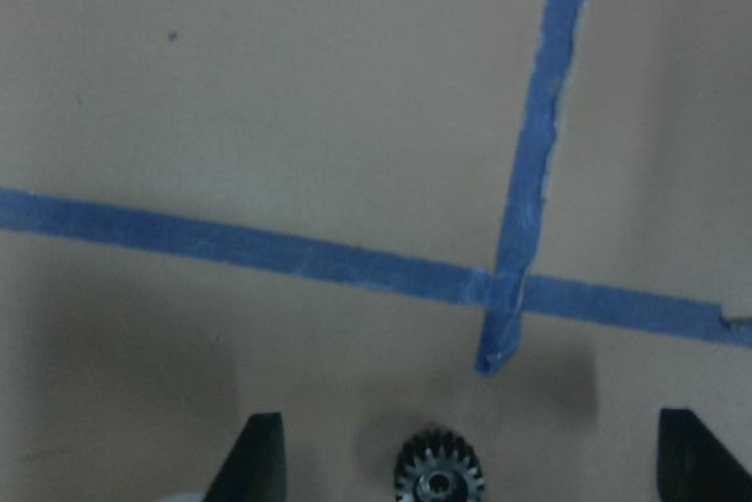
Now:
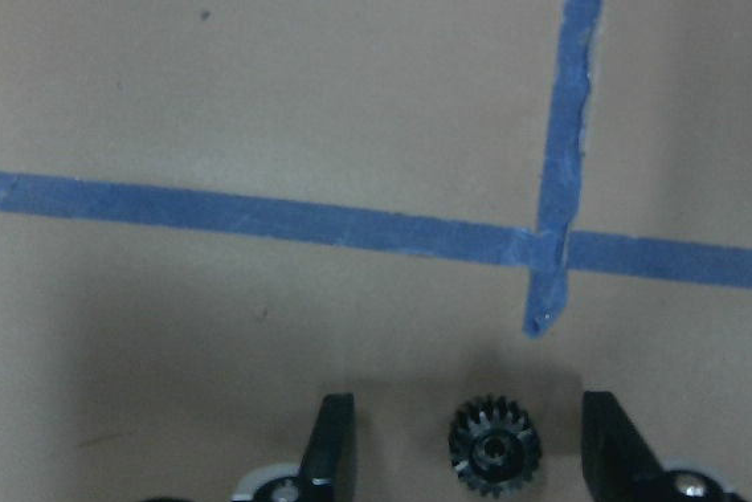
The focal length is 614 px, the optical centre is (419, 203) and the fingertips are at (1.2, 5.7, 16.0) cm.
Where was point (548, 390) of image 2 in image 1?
[496, 429]
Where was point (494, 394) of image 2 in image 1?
[442, 429]
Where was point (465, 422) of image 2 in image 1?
[411, 457]
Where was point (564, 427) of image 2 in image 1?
[509, 467]
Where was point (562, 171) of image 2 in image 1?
[522, 216]
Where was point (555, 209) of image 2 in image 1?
[514, 252]
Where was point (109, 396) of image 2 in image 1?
[52, 412]
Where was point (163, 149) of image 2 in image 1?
[121, 168]
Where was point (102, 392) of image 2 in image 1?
[45, 408]
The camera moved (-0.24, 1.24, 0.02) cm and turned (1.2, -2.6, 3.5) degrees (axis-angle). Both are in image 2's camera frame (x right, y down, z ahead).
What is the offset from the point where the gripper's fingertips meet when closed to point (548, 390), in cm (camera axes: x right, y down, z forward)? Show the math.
Same point in image 1: (496, 429)
Lens distortion: small
Corrected for the turn = (496, 429) rotated by (-1.2, 2.6, -3.5) degrees = (540, 439)
Parallax in y = 439 - 390 = 49 px
Pixels from centre = 439 - 203 = 236 px
Depth = (focal length * move down - pixels from centre * move ahead) / parallax = (614 * 1.24 - 236 * 0.02) / 49 = (761.36 - 4.72) / 49 = 756.64 / 49 = 15.4 cm
Right of the camera = (x - centre x) * depth / focal length = (548 - 419) * 15.4 / 614 = 3.2 cm
Down from the camera = (y - centre y) * depth / focal length = (390 - 203) * 15.4 / 614 = 4.7 cm
From the fingertips = (right, down, depth) - fingertips = (3.2, 4.7, 15.4) - (1.2, 5.7, 16.0) = (2.0, -1.0, -0.6) cm
Is that point where the fingertips would close? maybe
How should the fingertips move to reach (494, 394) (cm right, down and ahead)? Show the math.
Same point in image 1: (442, 429)
Lens distortion: small
Corrected for the turn = (442, 429) rotated by (-1.2, 2.6, -3.5) degrees = (485, 442)
Parallax in y = 442 - 394 = 48 px
Pixels from centre = 442 - 203 = 239 px
Depth = (focal length * move down - pixels from centre * move ahead) / parallax = (614 * 1.24 - 239 * 0.02) / 48 = (761.36 - 4.78) / 48 = 756.58 / 48 = 15.8 cm
Right of the camera = (x - centre x) * depth / focal length = (494 - 419) * 15.8 / 614 = 1.9 cm
Down from the camera = (y - centre y) * depth / focal length = (394 - 203) * 15.8 / 614 = 4.9 cm
From the fingertips = (right, down, depth) - fingertips = (1.9, 4.9, 15.8) - (1.2, 5.7, 16.0) = (0.7, -0.8, -0.2) cm
Is that point where the fingertips would close? yes
